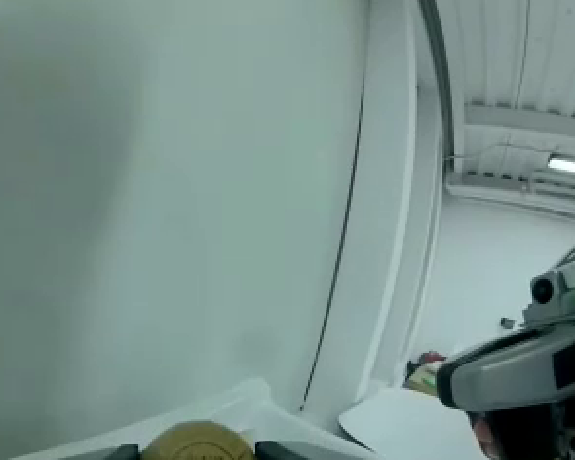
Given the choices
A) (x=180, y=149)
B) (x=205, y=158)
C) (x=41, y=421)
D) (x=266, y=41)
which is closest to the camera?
(x=41, y=421)

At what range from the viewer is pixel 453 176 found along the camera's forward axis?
4113 millimetres

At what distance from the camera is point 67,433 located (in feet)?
0.82

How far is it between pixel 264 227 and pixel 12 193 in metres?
0.50

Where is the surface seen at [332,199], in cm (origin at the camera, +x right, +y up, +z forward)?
(15.1, 10.3, 105.3)

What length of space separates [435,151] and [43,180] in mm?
2449

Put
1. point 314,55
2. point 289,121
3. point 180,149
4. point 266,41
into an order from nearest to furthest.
point 180,149, point 266,41, point 289,121, point 314,55

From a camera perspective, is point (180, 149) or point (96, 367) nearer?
point (96, 367)

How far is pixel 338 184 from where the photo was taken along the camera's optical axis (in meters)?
1.09

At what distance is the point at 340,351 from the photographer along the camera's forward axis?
1170 mm

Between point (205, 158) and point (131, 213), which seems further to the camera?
point (205, 158)

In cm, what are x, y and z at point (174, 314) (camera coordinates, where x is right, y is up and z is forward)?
(-18.0, -13.5, 43.7)

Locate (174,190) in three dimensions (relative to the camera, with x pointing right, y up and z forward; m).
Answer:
(-0.166, 0.066, 0.428)

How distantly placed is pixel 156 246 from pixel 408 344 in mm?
2934

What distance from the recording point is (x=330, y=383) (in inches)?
45.37

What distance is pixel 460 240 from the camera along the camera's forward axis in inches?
163.46

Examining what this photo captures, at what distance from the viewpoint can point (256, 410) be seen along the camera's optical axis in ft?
1.26

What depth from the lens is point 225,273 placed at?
1.814 feet

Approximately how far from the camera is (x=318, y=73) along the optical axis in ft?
2.92

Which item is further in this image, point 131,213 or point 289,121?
point 289,121

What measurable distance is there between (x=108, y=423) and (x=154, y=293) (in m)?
0.22

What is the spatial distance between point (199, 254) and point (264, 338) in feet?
1.14

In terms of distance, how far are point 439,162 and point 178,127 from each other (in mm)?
3206
